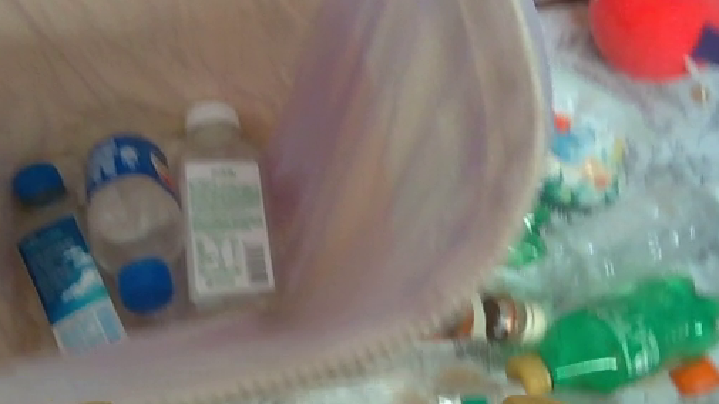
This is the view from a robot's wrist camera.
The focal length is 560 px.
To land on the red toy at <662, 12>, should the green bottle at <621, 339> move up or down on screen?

up

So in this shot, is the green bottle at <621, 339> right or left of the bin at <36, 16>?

right

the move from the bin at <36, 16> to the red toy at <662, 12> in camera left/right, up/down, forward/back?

42.0cm right, 6.2cm up, 16.0cm forward

